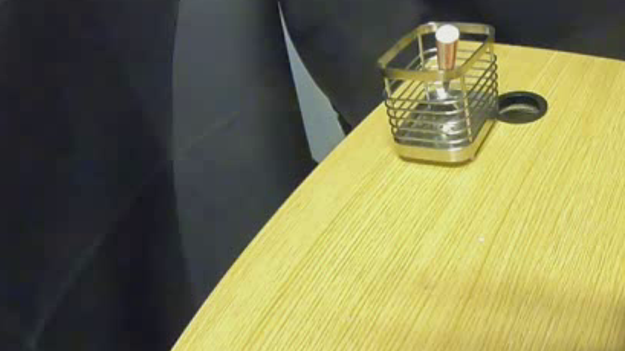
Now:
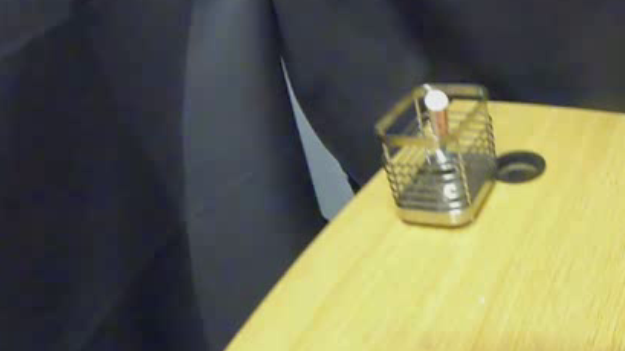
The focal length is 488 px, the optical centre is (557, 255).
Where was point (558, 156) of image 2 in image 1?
[561, 99]
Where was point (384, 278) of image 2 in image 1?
[380, 215]
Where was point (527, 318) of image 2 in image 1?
[529, 259]
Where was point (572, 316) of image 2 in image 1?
[574, 259]
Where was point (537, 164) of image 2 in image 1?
[539, 105]
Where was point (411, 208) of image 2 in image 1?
[409, 144]
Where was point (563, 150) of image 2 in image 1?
[565, 93]
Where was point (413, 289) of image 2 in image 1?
[410, 227]
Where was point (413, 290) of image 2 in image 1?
[410, 229]
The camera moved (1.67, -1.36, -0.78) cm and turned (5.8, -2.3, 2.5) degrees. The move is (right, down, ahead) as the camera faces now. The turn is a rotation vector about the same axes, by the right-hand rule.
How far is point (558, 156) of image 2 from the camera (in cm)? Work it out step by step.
In image 1: (561, 99)
Lens distortion: too large to triangulate
Depth by eye ≈ 52.5 cm
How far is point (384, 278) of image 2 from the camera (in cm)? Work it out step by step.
In image 1: (380, 215)
Lens distortion: too large to triangulate
Depth by eye ≈ 39.5 cm
